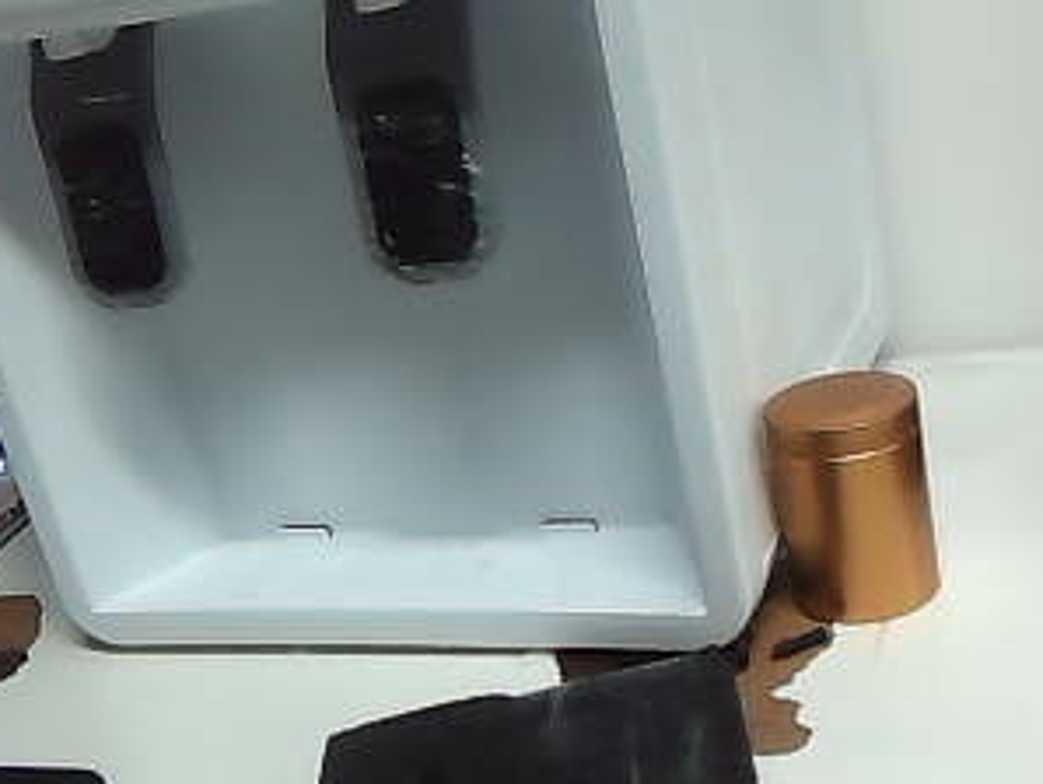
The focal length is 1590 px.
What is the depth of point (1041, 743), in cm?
39.7
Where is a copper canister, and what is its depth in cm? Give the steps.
Pixel: (841, 442)
Opposite edges: (834, 377), (866, 620)
Apparent size = √((866 - 834)² + (620 - 377)²) = 245 px
True size ≈ 7.2 cm
Depth = focal length × true size / apparent size = 1590 × 7.2 / 245 = 46.7 cm
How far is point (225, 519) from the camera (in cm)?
56.7
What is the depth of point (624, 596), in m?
0.48
